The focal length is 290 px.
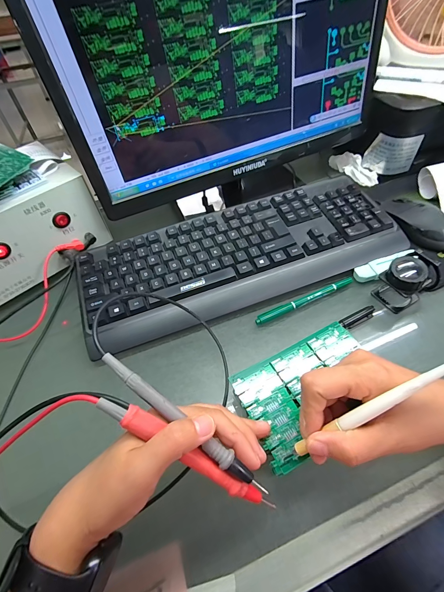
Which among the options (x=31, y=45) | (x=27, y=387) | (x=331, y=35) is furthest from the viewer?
(x=331, y=35)

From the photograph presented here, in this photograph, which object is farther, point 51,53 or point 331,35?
point 331,35

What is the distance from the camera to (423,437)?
197 millimetres

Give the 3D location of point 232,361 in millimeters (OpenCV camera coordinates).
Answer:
(12, 74, 329)

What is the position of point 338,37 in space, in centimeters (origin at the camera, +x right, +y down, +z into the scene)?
(15.5, -34.3, 38.9)

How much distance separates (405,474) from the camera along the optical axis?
0.260 meters

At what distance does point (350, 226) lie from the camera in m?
0.408

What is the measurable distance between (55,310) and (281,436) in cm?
33.2

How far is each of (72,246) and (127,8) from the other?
0.272m

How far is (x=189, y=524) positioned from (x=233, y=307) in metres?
0.223

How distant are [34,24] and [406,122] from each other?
483 mm

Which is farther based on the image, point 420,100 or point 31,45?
point 420,100

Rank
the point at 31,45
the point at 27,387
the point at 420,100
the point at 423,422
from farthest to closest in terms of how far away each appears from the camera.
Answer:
1. the point at 420,100
2. the point at 27,387
3. the point at 31,45
4. the point at 423,422

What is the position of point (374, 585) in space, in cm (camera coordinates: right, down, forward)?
(21.4, 40.4, 40.9)

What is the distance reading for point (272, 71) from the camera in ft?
1.249

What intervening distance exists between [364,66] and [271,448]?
0.521 m

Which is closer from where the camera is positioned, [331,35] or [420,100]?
[331,35]

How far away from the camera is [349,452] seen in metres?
0.192

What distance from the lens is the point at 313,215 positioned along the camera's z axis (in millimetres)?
425

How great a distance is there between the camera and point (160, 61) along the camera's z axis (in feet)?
1.078

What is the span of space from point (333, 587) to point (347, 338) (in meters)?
0.406

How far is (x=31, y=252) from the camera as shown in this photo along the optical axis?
0.387 meters

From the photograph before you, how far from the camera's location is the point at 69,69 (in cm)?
30.3
